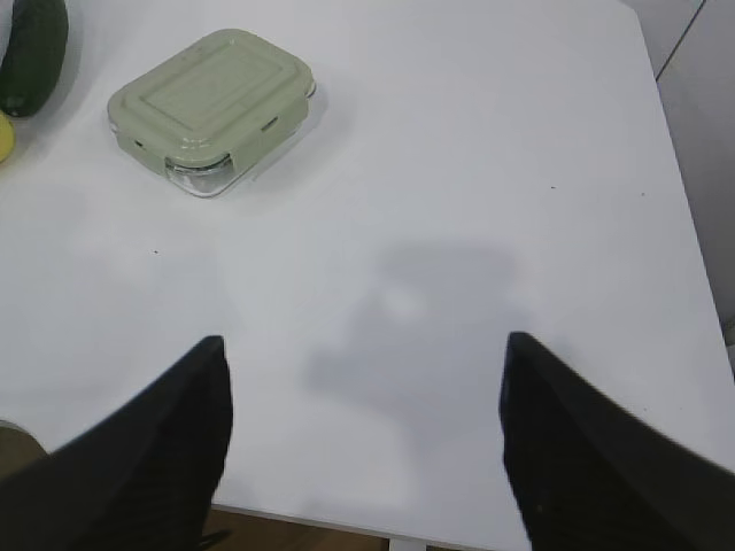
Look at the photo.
What's the camera depth reading for pixel 120,484? Give it in centimetres. Use a full sentence.
The depth at pixel 120,484 is 7.0 cm.
Which is more close to camera, pixel 280,533 or pixel 347,262? Use a full sentence.
In this photo, of pixel 280,533 and pixel 347,262, the one closer to the camera is pixel 280,533.
how far is it pixel 378,59 to pixel 120,484
Give it in centimetres. Use a full sentence.
The real-world distance between pixel 378,59 and pixel 120,484 is approximately 52.3 cm.
I want to know how far pixel 262,409 is from the camera. Give it in centimetres. Use a full sentence.
From where the picture was taken, pixel 262,409 is about 33.9 cm away.
